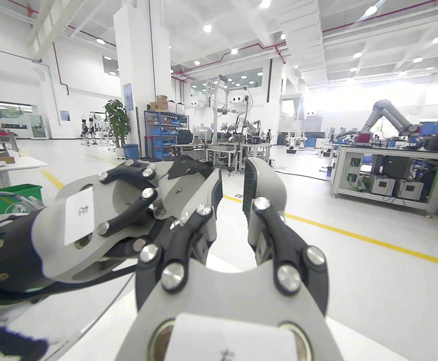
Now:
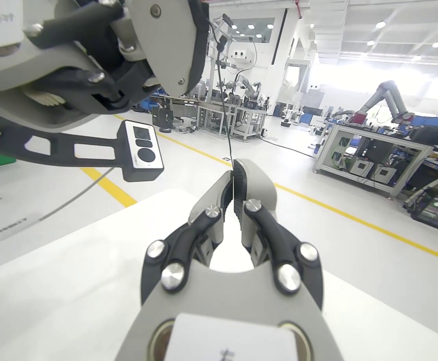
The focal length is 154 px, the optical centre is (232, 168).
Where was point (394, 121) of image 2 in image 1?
[401, 135]
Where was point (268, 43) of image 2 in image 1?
[261, 87]
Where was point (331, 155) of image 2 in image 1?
[346, 177]
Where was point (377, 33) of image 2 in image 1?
[357, 61]
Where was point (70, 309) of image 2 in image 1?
out of view
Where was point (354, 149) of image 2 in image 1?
[369, 166]
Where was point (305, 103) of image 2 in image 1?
[306, 129]
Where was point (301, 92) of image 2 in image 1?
[299, 120]
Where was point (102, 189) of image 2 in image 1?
hidden
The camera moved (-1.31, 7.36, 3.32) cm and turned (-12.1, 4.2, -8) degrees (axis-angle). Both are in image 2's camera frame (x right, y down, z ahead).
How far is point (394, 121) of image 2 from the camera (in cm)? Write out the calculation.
Match in image 1: (401, 135)
Lens distortion: small
Without the rotation = (401, 135) rotated by (12.1, -4.2, 8) degrees = (391, 126)
Parallax in y = 126 − 121 = 5 px, too small to triangulate
Depth ≈ 263.0 cm
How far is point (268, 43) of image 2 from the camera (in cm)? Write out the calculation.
Match in image 1: (261, 87)
Lens distortion: small
Without the rotation = (261, 87) rotated by (12.1, -4.2, 8) degrees = (268, 46)
Parallax in y = 46 − 43 = 3 px, too small to triangulate
Depth ≈ 557.2 cm
